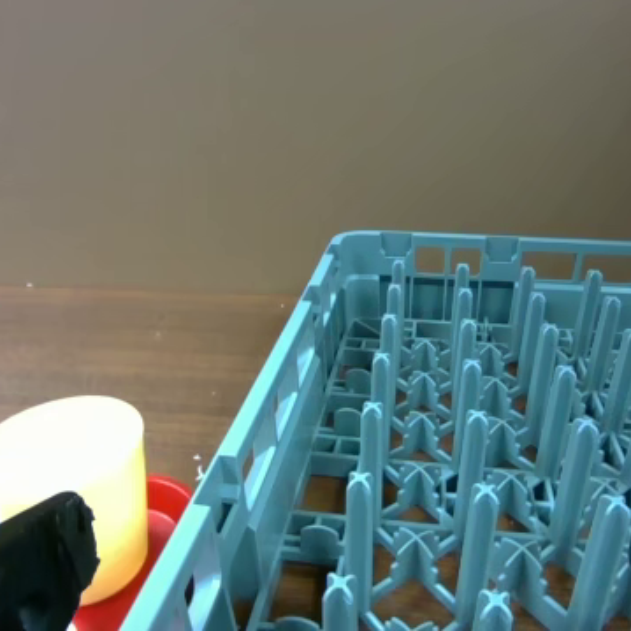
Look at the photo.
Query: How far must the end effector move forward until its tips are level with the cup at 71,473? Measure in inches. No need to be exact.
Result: about 5 in
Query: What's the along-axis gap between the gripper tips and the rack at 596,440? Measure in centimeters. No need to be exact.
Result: about 15 cm
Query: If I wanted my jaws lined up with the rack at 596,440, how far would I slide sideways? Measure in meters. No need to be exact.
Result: right 0.11 m
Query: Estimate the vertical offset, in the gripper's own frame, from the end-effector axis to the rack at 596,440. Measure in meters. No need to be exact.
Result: down 0.10 m
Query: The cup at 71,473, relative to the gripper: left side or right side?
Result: left
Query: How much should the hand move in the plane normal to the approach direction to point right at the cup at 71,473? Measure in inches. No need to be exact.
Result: left 5 in; down 4 in
